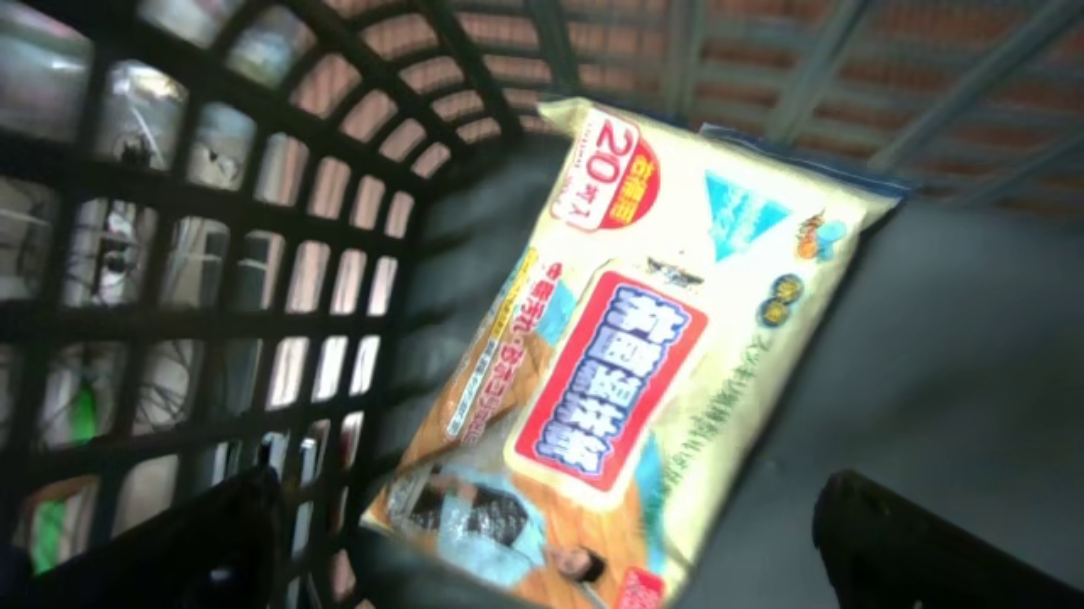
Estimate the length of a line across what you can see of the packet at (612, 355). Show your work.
Physical size ≈ 11.0 cm
Endpoints: (492, 304), (765, 421)
Size in the image = √((765 - 492)² + (421 - 304)²) = 297 px
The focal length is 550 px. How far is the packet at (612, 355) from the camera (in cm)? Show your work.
Depth = focal length × physical size / size in the image = 550 × 11.0 / 297 = 20.4 cm
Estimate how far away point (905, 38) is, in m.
0.128
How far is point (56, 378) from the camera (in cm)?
12.1
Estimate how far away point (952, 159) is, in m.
0.180
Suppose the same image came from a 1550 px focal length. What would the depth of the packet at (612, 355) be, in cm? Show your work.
Depth = focal length × physical size / size in the image = 1550 × 11.0 / 297 = 57.4 cm
